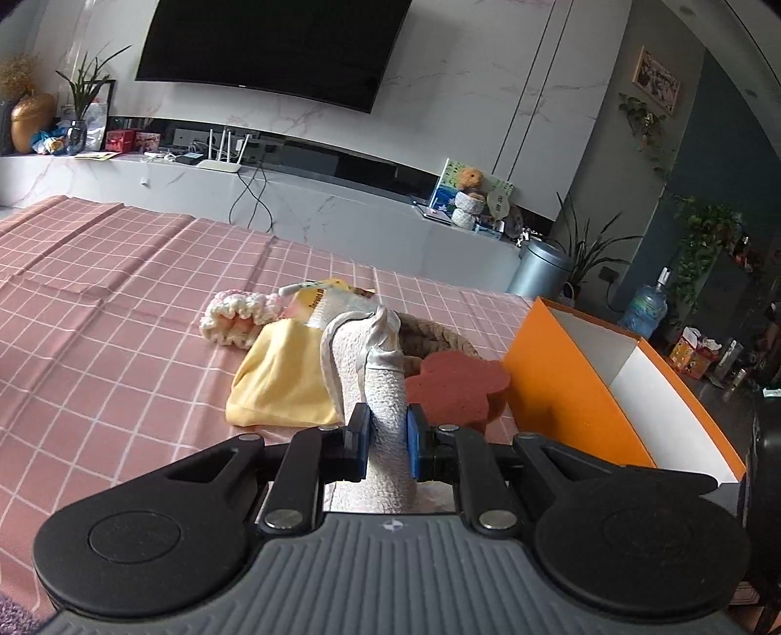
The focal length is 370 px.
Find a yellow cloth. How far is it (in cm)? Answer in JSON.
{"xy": [277, 382], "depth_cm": 26.9}
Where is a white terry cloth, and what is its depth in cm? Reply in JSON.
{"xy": [361, 360], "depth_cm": 13.7}
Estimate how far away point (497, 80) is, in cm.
142.9
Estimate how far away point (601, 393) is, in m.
0.262
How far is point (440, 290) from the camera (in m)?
0.627
